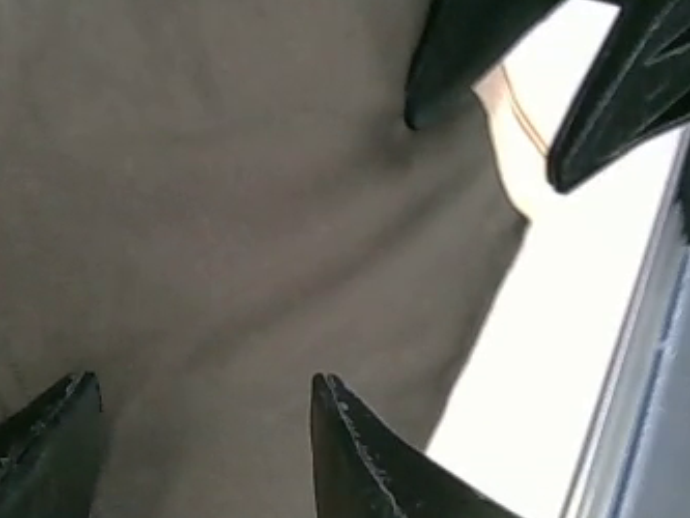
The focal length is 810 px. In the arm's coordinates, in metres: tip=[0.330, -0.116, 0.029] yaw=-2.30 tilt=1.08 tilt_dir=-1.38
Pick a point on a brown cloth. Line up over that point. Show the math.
Brown cloth: pixel (117, 154)
Spot straight below the gripper: (136, 371)
Offset right in the picture ≈ -0.008 m
Offset up in the picture ≈ 0.042 m
Picture right, in the arm's axes = (cos(yaw), sin(yaw)) = (cos(-2.30), sin(-2.30)) = (-0.666, -0.746)
Picture up, in the arm's axes = (-sin(yaw), cos(yaw)) = (0.746, -0.666)
Move = offset right × picture right + offset up × picture up = -0.008 × (-0.666, -0.746) + 0.042 × (0.746, -0.666) = (0.037, -0.022) m
Goal = tip + move = (0.330, -0.116) + (0.037, -0.022) = (0.367, -0.138) m
Distance to move = √(0.037² + (-0.022)²) = 0.043 m
Lined up before the move (within 0.02 m)? 0.043 ≥ 0.02, so no
